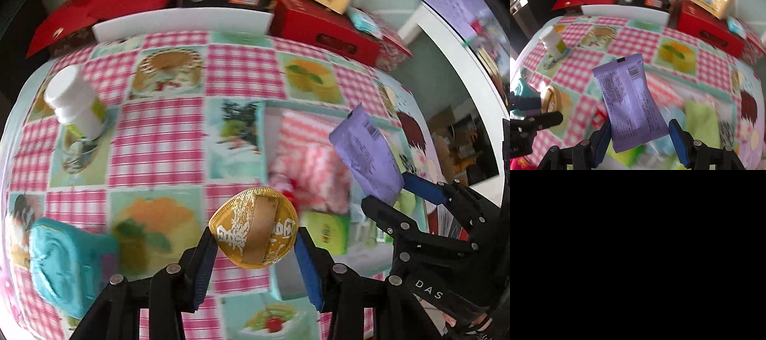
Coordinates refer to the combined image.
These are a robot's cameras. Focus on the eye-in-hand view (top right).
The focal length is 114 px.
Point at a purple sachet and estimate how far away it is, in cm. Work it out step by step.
Pixel: (630, 101)
Endpoints: (607, 110), (651, 94)
Apparent span = √((651 - 607)² + (110 - 94)²) = 47 px
True span ≈ 4.8 cm
Distance = focal length × true span / apparent span = 114 × 4.8 / 47 = 11.6 cm
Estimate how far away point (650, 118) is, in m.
0.106
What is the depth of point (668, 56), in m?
0.284
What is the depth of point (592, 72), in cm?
26.1
